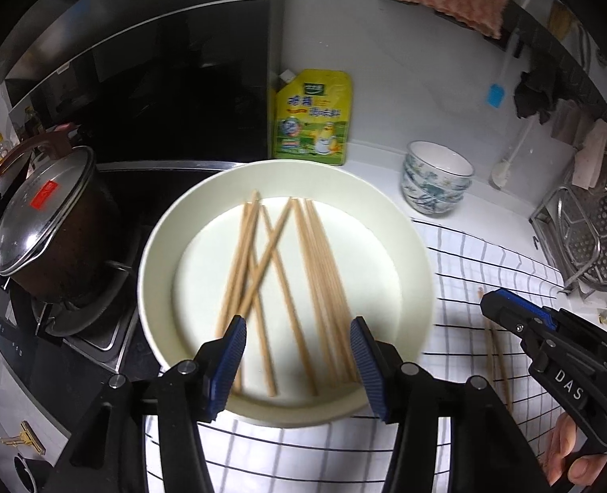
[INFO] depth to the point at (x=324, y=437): 191 millimetres
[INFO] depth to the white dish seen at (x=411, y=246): 261 millimetres
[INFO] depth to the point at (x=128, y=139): 374 millimetres
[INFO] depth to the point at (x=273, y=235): 296 millimetres
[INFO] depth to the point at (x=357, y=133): 420 millimetres
